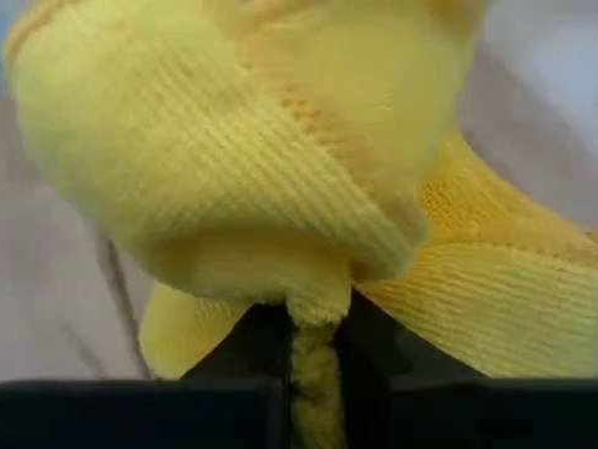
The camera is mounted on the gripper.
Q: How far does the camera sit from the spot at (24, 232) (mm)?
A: It's 223 mm away.
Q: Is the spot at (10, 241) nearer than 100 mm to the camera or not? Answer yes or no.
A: No.
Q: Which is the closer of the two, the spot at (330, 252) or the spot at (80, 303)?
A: The spot at (330, 252).
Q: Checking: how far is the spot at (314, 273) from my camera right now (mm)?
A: I'd estimate 79 mm.
